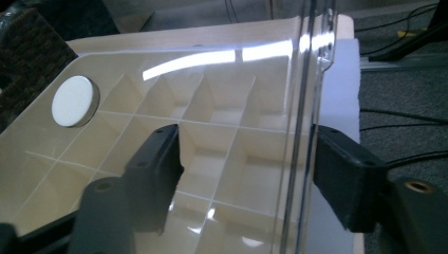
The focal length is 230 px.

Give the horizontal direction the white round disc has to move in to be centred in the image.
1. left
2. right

2. right

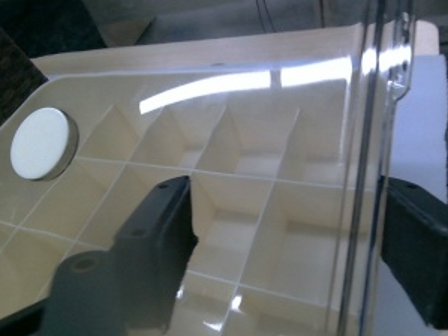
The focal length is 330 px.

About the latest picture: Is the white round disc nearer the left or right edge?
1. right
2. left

2. left

